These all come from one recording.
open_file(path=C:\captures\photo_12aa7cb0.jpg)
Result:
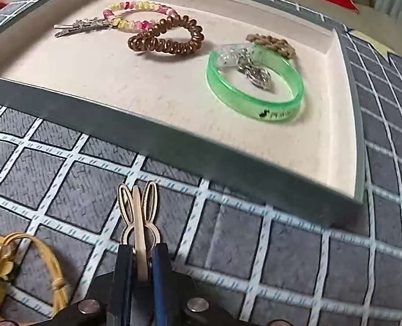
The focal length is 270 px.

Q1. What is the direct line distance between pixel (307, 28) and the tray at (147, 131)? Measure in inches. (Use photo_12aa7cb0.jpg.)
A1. 8.7 inches

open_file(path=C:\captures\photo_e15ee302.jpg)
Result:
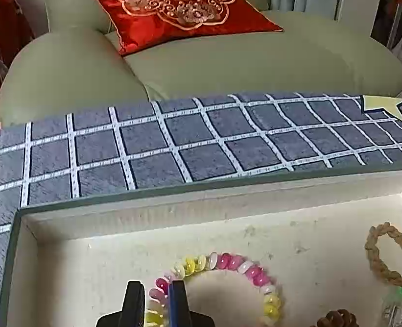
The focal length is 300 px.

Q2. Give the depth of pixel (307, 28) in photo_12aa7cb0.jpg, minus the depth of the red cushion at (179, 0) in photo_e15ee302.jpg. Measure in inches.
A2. -16.5 inches

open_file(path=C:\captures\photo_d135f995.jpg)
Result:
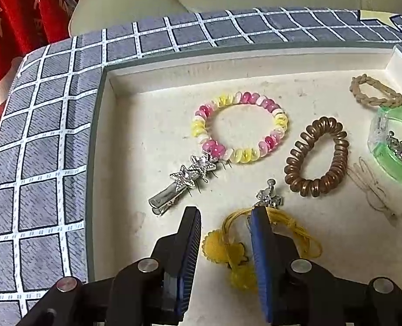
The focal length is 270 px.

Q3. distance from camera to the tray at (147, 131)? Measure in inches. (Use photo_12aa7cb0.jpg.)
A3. 5.2 inches

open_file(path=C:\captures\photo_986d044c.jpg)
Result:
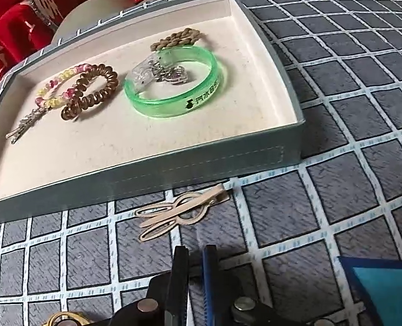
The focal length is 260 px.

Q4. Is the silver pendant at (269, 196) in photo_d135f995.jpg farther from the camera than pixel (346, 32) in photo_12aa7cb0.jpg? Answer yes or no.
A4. No

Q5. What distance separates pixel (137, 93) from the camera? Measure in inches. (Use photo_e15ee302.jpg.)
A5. 18.1 inches

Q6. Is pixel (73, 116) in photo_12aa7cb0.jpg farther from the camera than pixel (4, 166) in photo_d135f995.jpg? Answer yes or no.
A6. No

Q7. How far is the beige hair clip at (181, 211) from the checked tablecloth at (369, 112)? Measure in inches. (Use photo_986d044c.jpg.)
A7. 5.7 inches

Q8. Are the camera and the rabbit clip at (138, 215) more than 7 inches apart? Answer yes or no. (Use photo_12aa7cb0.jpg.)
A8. No

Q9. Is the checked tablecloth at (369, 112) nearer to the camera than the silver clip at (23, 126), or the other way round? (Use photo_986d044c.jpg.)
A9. The checked tablecloth

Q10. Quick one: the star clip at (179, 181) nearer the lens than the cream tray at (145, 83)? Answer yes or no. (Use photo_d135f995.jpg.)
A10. Yes

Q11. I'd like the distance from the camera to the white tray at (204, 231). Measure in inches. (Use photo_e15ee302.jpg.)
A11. 6.9 inches

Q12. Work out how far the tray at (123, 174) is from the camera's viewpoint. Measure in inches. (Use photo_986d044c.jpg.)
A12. 5.2 inches

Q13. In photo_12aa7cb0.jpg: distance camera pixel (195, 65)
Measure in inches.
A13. 8.0 inches

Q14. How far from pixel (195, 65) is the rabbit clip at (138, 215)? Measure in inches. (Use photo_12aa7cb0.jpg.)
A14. 5.0 inches

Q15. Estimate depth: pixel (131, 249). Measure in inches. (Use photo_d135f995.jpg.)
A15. 5.9 inches

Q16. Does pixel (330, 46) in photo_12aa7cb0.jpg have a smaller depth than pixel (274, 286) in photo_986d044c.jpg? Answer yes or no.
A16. No

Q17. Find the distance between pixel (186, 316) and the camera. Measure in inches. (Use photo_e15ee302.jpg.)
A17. 3.4 inches

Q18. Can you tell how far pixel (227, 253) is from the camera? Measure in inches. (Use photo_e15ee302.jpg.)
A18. 6.3 inches

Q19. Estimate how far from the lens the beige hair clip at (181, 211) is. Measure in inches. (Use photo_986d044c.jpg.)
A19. 5.5 inches

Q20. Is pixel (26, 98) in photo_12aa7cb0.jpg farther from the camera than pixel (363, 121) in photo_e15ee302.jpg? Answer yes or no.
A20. No

